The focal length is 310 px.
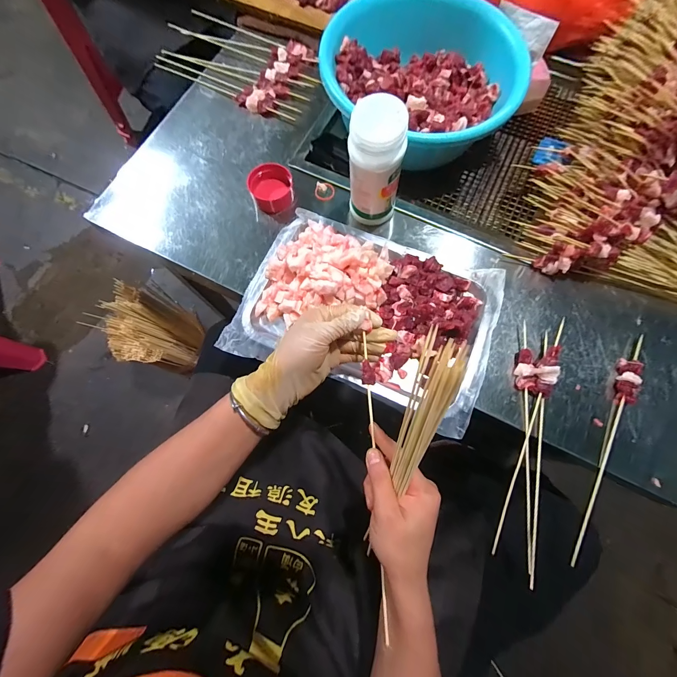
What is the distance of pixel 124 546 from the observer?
256 millimetres

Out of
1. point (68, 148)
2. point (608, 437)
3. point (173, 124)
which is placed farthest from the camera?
point (68, 148)

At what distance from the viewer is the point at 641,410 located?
39.0 cm

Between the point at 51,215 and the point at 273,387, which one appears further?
the point at 51,215

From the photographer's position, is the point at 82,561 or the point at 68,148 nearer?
the point at 82,561

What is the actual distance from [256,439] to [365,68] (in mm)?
556

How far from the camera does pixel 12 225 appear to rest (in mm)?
1070

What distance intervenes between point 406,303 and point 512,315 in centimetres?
15.7

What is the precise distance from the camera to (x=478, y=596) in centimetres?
37.4

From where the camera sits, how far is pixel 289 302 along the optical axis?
0.408 m

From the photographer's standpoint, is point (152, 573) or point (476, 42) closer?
point (152, 573)

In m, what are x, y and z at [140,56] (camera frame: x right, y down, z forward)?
(-0.414, -0.591, 0.649)

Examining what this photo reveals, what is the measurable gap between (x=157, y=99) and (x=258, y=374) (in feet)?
2.568

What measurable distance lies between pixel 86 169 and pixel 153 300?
35.22 inches

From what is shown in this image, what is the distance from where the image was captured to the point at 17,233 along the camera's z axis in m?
1.074

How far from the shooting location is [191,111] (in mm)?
530

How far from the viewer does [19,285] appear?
3.502 feet

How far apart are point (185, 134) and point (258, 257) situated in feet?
0.872

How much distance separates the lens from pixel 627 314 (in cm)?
42.5

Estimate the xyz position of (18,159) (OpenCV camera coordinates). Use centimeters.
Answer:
(-121.2, -67.9, 117.3)

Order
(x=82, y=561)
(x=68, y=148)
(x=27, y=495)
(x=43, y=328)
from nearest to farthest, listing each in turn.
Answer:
(x=82, y=561) < (x=27, y=495) < (x=43, y=328) < (x=68, y=148)

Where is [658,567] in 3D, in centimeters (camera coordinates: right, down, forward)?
(100.4, 71.9, 97.3)

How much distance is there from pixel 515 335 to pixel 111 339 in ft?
2.588
